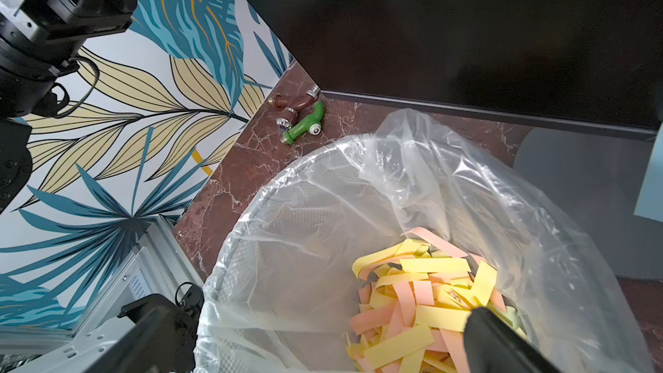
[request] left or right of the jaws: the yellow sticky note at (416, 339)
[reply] Right
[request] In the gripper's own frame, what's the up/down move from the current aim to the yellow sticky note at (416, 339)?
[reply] Down 23.5 cm
